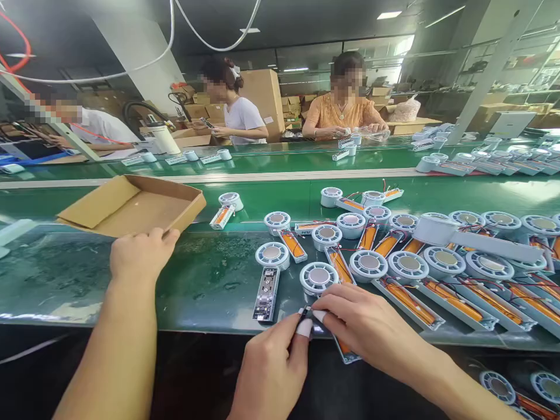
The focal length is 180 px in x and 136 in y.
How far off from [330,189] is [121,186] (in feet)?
1.799

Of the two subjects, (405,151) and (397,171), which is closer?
(397,171)

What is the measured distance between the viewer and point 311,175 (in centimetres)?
116.2

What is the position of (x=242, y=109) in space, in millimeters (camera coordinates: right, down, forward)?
(-243, -883, 1266)

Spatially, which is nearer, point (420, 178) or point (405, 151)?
point (420, 178)

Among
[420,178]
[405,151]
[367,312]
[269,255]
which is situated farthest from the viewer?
[405,151]

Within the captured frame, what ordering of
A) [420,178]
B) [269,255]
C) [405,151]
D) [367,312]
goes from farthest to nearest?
[405,151] → [420,178] → [269,255] → [367,312]

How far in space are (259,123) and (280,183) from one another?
22.46 inches

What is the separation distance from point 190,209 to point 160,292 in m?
0.231

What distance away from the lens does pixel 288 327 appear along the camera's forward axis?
0.218 meters

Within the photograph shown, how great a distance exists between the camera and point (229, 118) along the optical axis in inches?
56.82

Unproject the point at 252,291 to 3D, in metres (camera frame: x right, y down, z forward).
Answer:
(-0.047, 0.190, 0.333)

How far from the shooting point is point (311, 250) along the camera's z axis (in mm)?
413

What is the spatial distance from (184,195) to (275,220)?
11.94 inches

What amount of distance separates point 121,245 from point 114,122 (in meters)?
1.821

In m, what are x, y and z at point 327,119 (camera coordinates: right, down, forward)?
(0.290, -0.726, 1.090)

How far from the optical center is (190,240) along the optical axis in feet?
1.584

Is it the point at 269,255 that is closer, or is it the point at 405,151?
the point at 269,255

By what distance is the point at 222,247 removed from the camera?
438 mm

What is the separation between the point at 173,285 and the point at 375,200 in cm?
50.0

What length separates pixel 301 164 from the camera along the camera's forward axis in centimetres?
151.2

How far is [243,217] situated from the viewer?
613mm

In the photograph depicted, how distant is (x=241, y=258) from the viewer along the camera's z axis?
40.2cm
